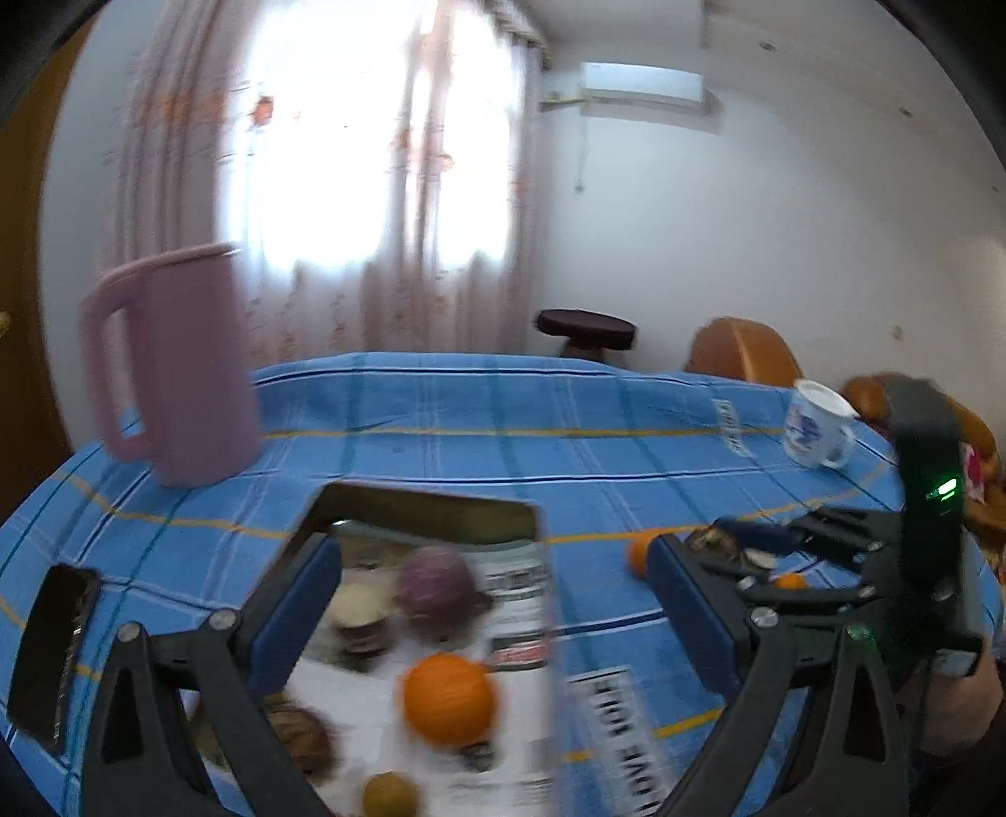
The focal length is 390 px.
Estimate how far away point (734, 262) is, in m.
1.944
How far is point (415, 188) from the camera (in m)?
1.233
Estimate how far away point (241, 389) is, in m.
0.309
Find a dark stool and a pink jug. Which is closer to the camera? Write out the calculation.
Dark stool: pixel (584, 328), depth ≈ 202.0 cm
Pink jug: pixel (182, 369), depth ≈ 24.4 cm
Depths: 24.4 < 202.0
Closer: pink jug
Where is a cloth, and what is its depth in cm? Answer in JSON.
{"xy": [597, 581], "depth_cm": 23.8}
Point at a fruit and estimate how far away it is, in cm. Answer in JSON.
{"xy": [709, 538], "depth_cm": 17.9}
